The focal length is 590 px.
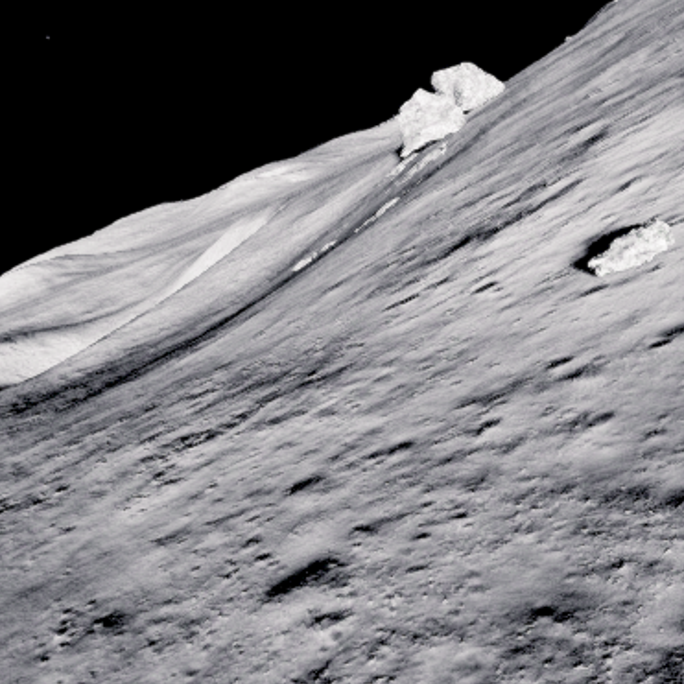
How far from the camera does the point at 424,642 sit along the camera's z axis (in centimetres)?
880

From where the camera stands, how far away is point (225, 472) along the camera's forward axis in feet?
54.4

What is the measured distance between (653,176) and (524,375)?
10094 mm

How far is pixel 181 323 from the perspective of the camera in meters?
62.5

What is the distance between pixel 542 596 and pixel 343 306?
17.4 m

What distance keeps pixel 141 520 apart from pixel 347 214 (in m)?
48.9

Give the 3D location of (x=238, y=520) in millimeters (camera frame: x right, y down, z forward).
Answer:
(-2483, 4064, 13945)

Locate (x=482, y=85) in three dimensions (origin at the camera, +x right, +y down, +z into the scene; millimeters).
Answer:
(16001, -30225, 69268)

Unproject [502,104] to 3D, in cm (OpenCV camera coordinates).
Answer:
(1511, -2317, 5760)

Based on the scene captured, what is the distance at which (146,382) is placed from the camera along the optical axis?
1355 inches

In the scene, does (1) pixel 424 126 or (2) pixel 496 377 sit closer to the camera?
(2) pixel 496 377

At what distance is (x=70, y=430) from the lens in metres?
31.5

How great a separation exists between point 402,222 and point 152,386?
16.5 meters

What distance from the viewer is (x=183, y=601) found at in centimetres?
1207

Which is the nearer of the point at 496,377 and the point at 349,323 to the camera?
the point at 496,377

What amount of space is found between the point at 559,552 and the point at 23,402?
2211 inches

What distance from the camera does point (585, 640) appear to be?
7873 millimetres

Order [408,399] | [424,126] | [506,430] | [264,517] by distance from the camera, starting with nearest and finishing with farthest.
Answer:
1. [506,430]
2. [264,517]
3. [408,399]
4. [424,126]

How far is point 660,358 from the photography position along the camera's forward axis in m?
12.0

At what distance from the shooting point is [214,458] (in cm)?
1791

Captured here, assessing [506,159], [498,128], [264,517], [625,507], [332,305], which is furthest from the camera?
[498,128]

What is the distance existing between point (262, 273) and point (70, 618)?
52712mm

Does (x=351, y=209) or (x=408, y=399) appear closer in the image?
(x=408, y=399)
